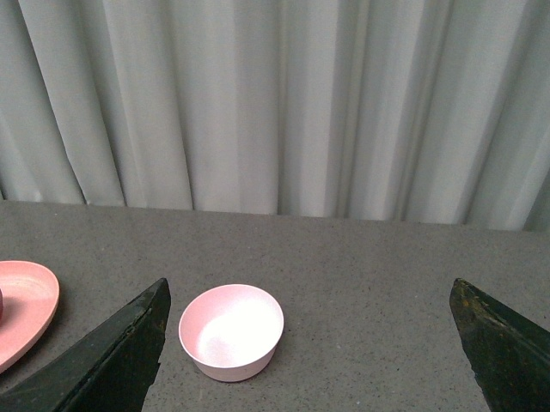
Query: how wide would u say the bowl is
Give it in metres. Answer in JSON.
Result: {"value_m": 0.126}
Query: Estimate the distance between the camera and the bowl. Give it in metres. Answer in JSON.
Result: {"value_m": 0.449}
